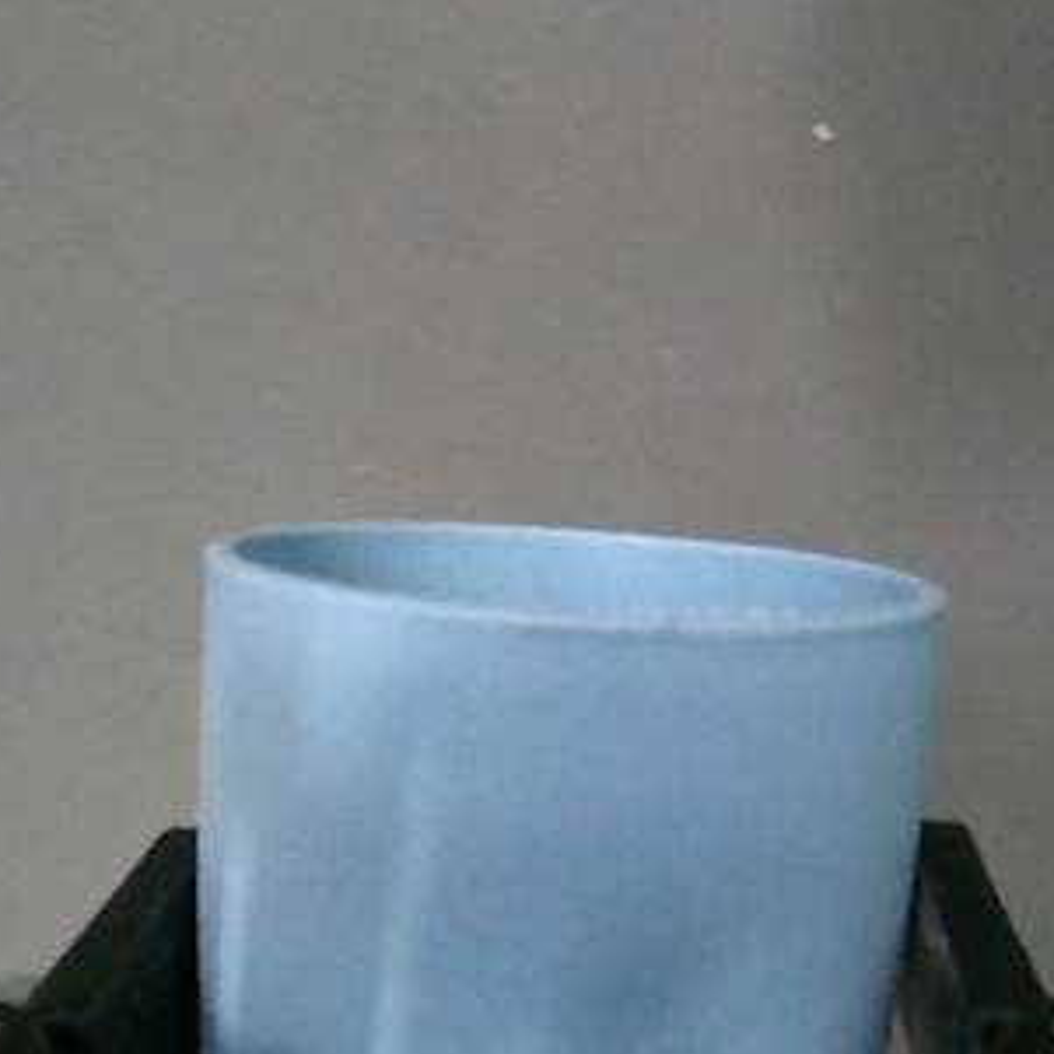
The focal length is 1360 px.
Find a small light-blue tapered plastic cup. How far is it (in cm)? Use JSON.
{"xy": [558, 831], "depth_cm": 10.9}
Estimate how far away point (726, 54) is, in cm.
32.4
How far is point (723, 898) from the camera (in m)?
0.113
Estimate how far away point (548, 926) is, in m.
0.110
